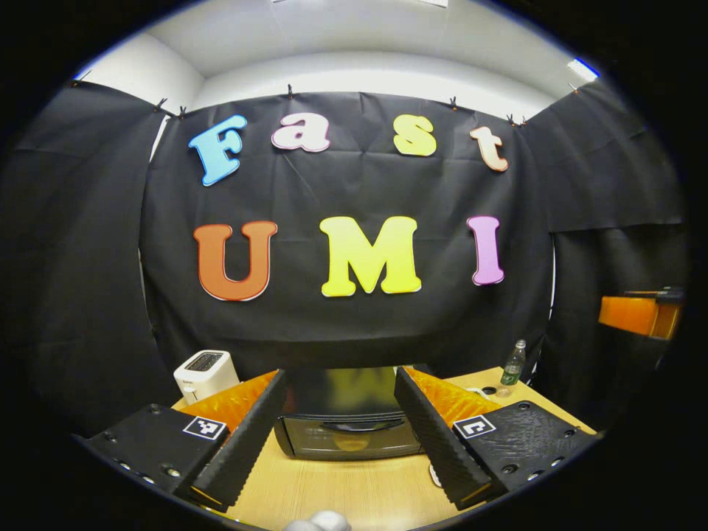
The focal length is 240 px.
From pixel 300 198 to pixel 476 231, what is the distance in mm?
605

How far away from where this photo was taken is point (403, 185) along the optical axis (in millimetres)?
731

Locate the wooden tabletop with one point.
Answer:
(346,495)

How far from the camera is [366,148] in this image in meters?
0.714

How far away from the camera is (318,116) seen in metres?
0.691

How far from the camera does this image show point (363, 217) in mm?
718

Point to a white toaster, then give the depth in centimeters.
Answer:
(206, 374), 42.2 centimeters

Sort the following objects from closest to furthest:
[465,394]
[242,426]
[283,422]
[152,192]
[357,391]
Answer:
[242,426] → [465,394] → [283,422] → [357,391] → [152,192]

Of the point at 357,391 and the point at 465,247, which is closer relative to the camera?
the point at 357,391

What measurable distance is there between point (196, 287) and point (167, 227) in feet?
0.872

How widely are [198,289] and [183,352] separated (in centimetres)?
29.6

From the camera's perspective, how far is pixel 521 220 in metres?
0.743

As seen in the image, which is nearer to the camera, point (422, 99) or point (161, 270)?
point (161, 270)

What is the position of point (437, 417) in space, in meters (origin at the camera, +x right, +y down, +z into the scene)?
(0.037, 0.074, 0.077)

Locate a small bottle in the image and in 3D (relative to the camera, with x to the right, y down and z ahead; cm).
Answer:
[513, 363], at (42.0, 28.5, 45.6)

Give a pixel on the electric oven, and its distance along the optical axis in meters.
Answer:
(346,424), 0.283 meters

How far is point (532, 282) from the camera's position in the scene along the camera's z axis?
71.5 centimetres

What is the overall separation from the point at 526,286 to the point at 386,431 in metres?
0.780

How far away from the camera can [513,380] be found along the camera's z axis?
1.466 ft

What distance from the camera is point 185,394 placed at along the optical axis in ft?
1.229

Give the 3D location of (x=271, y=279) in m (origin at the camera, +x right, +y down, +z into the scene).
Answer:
(-0.249, 0.048, 0.674)
